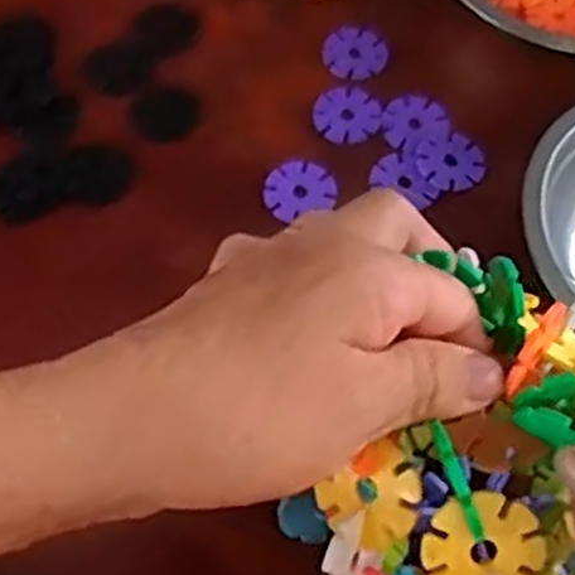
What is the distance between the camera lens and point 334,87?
44.1 cm

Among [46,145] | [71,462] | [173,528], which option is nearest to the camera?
[71,462]

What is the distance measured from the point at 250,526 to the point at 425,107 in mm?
211

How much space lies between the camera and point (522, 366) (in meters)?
0.250

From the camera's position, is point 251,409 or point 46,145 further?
point 46,145

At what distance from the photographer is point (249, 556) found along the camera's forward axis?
33.9 cm

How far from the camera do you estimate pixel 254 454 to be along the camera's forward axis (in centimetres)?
20.7

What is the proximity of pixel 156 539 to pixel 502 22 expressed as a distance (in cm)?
27.7

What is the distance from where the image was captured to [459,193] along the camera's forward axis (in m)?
0.415

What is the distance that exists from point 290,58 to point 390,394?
0.263 m

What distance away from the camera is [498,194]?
414 millimetres

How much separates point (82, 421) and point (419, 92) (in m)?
0.291

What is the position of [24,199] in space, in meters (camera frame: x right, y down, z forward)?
(-0.117, -0.039, 0.419)

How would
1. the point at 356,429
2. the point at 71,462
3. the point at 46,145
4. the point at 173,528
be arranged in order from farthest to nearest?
1. the point at 46,145
2. the point at 173,528
3. the point at 356,429
4. the point at 71,462

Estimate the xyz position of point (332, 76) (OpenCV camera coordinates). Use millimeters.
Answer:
(22, -102, 444)

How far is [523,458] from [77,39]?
0.308m

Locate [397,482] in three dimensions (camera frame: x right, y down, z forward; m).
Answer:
(0.030, 0.053, 0.253)

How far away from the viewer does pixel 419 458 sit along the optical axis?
25.2cm

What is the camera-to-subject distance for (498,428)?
249 mm

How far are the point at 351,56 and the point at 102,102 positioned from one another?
4.76 inches

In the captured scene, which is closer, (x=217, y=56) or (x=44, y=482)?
(x=44, y=482)

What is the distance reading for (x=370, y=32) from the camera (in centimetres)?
45.6

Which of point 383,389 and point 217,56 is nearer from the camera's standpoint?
point 383,389
